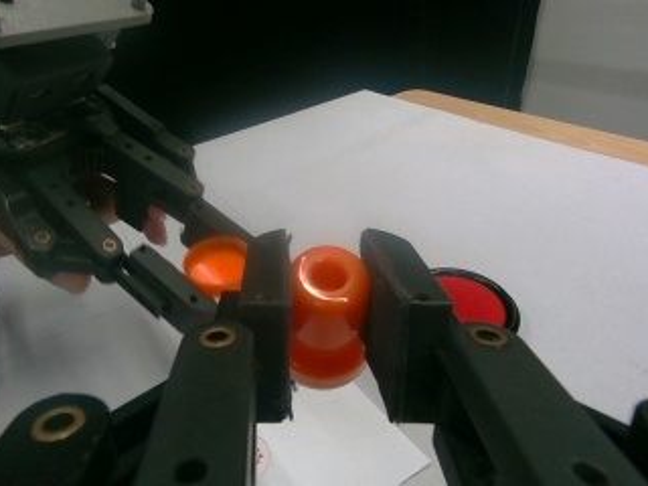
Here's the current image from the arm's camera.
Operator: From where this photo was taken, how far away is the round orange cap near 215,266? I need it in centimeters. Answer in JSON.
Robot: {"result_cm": 16.3}
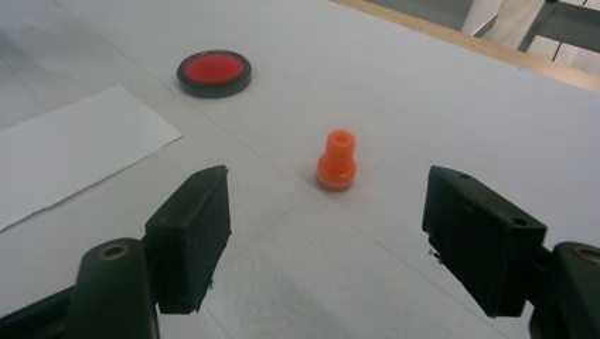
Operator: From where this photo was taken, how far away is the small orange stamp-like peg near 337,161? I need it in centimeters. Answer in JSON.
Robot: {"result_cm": 19.5}
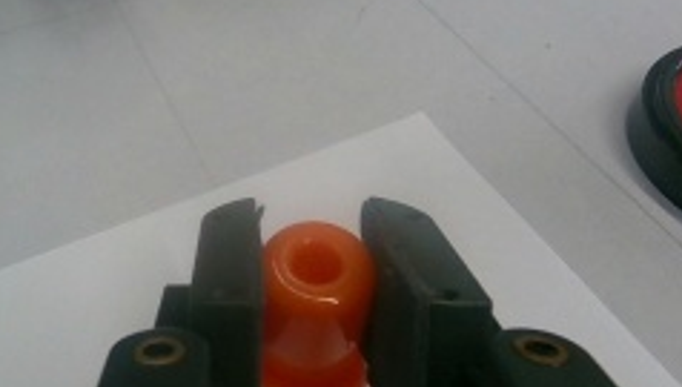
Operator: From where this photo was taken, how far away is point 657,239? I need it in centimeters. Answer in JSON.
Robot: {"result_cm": 15.7}
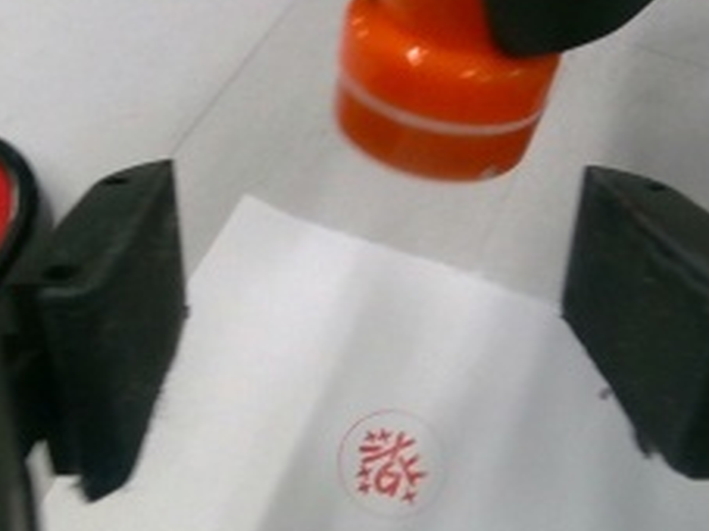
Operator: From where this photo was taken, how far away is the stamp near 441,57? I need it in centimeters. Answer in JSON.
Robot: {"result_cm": 7.6}
